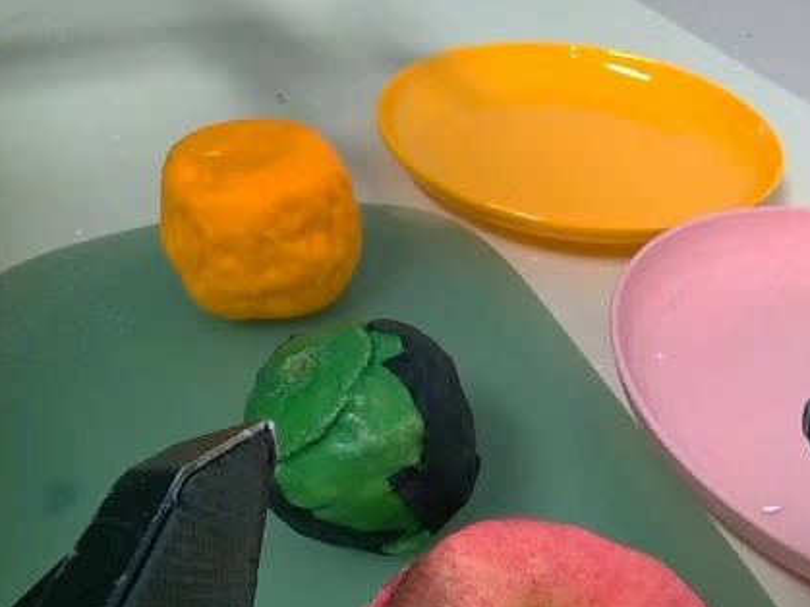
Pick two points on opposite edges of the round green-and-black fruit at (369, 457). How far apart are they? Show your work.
True size ≈ 6.1 cm
Opposite edges: (333, 326), (397, 553)
Size in pixels = sqrt((397 - 333)^2 + (553 - 326)^2) = 236 px
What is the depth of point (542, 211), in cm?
34.7
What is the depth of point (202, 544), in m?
0.075
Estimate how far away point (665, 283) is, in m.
0.309
